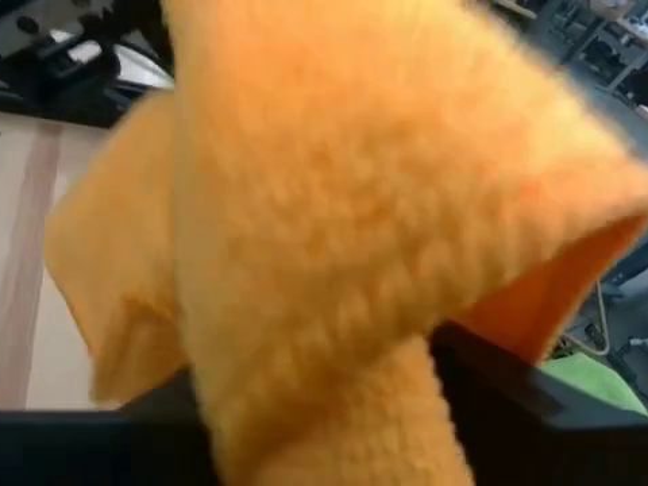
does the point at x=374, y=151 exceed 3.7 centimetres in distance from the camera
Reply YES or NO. YES
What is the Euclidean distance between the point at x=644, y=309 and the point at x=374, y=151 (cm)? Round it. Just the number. 282
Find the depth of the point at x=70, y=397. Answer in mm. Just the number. 285
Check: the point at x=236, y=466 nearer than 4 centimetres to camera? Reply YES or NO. NO
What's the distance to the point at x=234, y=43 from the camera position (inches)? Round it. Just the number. 3
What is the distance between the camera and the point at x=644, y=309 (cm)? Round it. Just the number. 232
